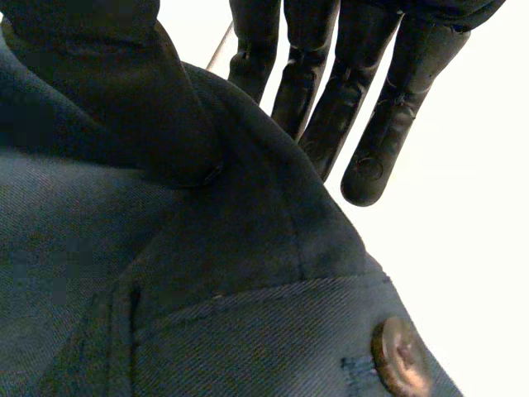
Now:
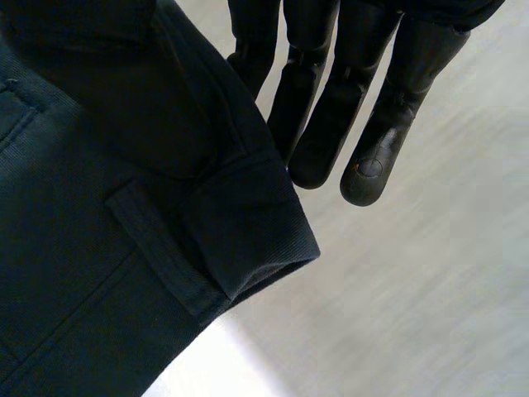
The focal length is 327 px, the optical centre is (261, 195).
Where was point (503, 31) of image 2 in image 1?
out of view
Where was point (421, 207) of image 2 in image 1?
out of view
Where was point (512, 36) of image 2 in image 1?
out of view
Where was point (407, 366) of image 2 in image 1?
out of view
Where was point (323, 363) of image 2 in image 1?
out of view
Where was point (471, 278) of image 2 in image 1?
out of view
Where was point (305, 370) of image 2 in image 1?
out of view
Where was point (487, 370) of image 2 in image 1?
out of view
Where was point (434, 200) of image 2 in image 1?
out of view
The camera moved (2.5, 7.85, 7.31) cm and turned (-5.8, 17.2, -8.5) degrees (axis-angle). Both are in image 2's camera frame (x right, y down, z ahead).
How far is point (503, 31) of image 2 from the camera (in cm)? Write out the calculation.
Same point in image 1: out of view, so can't triangulate
Depth ≈ 49.1 cm
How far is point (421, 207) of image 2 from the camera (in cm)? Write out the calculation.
Same point in image 1: out of view, so can't triangulate
Depth ≈ 51.0 cm
